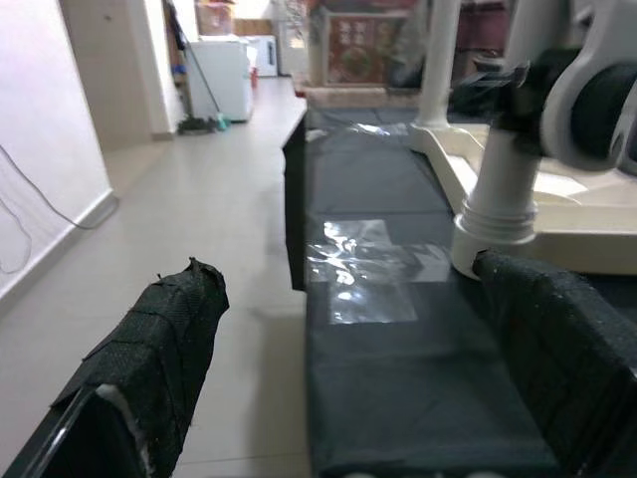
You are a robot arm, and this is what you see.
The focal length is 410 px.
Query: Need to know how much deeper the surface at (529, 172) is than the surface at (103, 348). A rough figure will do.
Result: The surface at (529, 172) is farther by 20 cm.
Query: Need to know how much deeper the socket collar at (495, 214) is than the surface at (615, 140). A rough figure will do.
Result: The socket collar at (495, 214) is farther by 8 cm.
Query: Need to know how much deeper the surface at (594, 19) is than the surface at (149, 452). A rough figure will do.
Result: The surface at (594, 19) is farther by 13 cm.
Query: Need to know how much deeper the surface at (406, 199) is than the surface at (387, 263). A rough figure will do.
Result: The surface at (406, 199) is farther by 12 cm.
